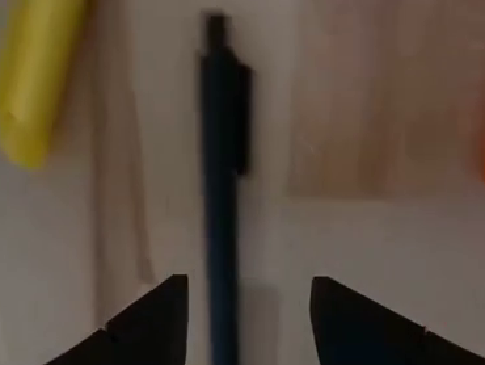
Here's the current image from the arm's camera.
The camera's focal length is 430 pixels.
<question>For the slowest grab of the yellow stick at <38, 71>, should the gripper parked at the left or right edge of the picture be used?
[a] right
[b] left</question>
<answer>[a] right</answer>
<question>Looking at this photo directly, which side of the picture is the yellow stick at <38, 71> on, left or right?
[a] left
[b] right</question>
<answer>[a] left</answer>
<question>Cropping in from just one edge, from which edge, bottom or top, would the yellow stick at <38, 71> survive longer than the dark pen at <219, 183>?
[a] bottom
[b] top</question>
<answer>[a] bottom</answer>
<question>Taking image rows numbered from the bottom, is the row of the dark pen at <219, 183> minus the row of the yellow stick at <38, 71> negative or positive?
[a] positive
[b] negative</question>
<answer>[b] negative</answer>
